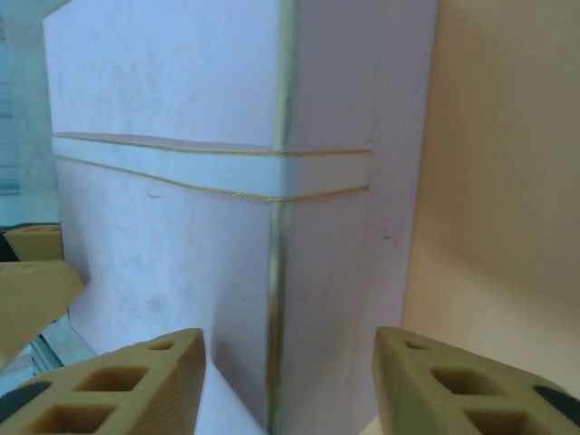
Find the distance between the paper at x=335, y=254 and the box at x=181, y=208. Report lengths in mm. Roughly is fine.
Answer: 41
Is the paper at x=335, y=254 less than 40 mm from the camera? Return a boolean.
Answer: False
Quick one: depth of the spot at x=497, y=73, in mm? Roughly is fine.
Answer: 102
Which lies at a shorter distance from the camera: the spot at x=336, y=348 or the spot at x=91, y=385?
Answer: spot at x=91, y=385
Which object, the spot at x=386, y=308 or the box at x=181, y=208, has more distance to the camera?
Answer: spot at x=386, y=308
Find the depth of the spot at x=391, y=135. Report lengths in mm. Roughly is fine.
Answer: 97
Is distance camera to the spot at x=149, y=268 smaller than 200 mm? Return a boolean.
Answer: True
